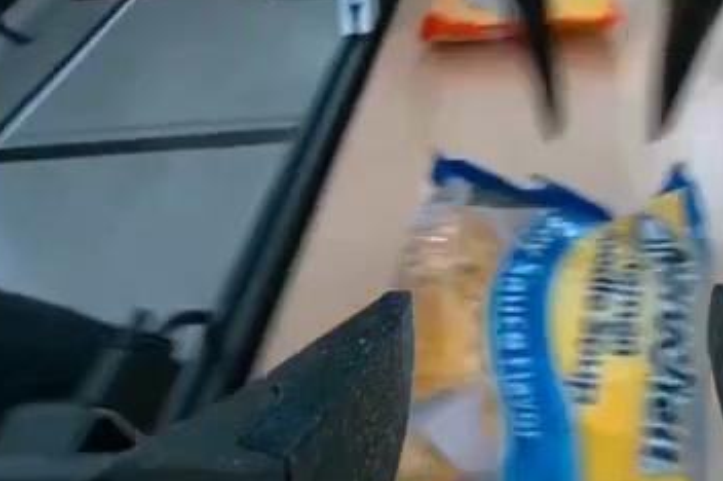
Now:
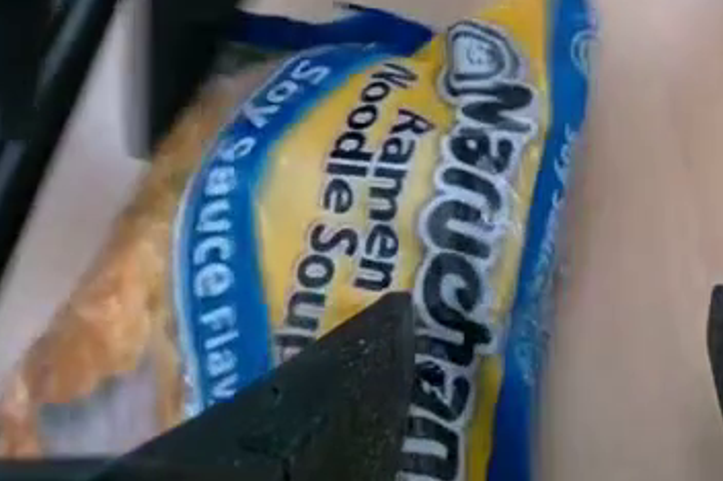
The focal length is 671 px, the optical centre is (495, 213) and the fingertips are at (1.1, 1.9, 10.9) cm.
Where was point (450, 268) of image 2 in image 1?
[668, 345]
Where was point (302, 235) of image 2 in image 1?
[580, 324]
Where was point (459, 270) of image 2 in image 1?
[673, 347]
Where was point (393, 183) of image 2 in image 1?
[632, 298]
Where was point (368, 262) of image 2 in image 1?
[622, 340]
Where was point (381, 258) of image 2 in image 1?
[629, 338]
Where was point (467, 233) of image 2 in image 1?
[676, 327]
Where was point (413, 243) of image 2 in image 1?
[648, 331]
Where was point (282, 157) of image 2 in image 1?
[561, 278]
